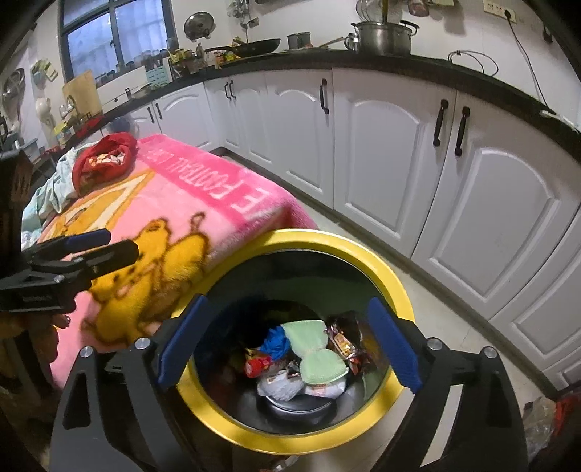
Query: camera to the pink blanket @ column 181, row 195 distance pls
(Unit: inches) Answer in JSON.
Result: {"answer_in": 12.8}
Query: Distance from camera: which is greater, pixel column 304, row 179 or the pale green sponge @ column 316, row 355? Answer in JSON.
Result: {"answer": "pixel column 304, row 179"}
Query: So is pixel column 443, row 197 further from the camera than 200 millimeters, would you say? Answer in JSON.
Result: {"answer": true}
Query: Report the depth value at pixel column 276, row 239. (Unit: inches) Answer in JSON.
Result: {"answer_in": 11.9}
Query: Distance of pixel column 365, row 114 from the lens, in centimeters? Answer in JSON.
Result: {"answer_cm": 55.9}
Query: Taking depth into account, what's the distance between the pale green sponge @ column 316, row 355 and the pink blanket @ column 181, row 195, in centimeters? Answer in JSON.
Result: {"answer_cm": 34.4}
